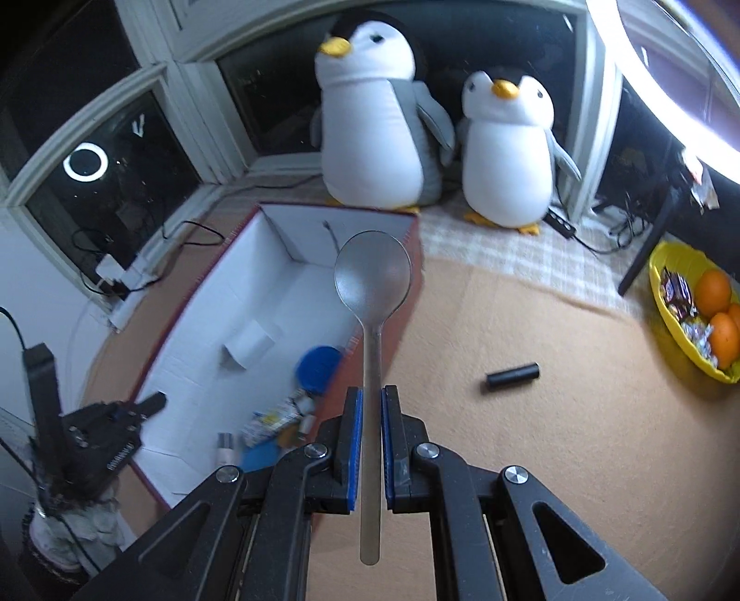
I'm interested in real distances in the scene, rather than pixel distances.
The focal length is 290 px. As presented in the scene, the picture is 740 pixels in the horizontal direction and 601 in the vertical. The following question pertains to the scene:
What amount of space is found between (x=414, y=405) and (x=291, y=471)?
0.198 meters

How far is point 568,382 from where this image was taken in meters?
0.230

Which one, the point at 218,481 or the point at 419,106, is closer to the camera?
the point at 218,481

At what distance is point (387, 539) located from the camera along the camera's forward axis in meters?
0.193

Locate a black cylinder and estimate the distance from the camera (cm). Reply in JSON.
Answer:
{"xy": [512, 377], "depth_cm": 23.4}

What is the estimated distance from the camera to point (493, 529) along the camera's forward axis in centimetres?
5.8

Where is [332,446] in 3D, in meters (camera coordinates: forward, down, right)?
(0.083, 0.039, -0.012)

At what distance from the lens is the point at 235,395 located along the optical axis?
0.288 metres

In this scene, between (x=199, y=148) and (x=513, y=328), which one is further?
(x=199, y=148)

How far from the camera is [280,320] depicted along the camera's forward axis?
0.329 m

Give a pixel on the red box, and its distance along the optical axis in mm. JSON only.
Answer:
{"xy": [296, 296], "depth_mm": 343}

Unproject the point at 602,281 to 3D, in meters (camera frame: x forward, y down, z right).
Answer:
(0.276, -0.051, 0.299)

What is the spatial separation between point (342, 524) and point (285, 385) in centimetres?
15.2

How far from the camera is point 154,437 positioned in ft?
0.723

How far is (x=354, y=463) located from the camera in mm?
75

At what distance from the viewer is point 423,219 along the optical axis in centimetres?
38.0

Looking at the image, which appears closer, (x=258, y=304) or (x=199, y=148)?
(x=258, y=304)

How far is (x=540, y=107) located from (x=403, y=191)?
8.30 inches

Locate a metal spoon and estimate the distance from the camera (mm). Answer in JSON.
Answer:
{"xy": [372, 277], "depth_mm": 136}

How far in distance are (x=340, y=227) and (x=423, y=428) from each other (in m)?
0.243
